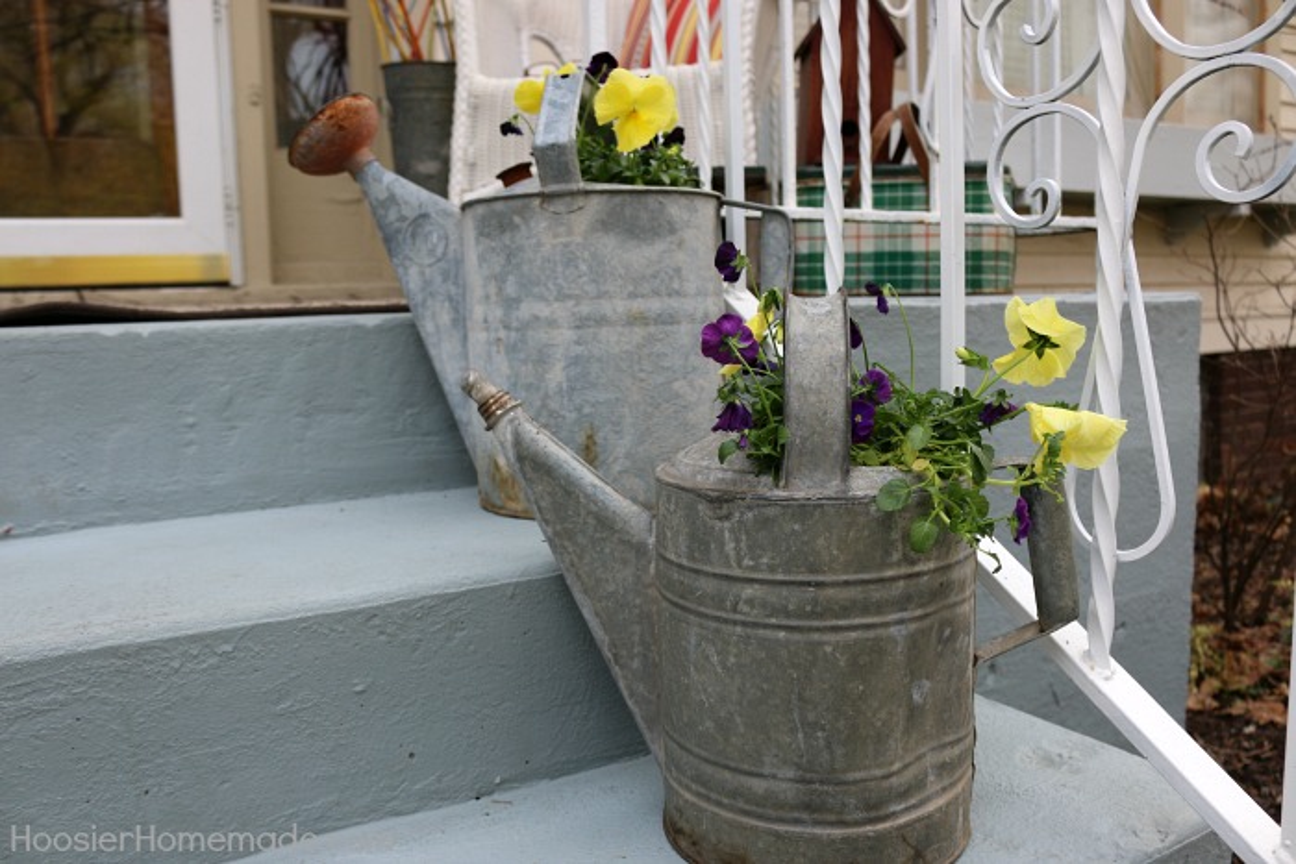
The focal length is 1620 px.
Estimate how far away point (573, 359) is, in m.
1.394
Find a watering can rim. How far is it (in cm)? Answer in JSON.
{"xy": [582, 191], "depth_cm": 137.0}
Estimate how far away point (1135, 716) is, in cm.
117.3
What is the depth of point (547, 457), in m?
1.177
